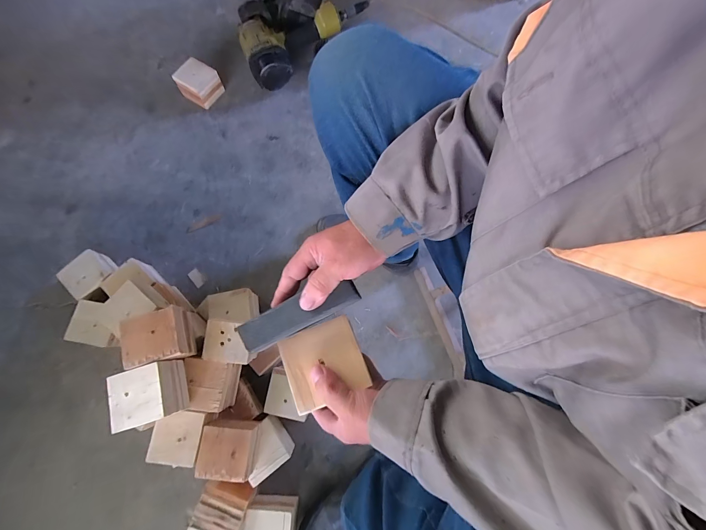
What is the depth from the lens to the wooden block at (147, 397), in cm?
53.8
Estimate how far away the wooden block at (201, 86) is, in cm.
87.7
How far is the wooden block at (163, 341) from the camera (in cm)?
56.8
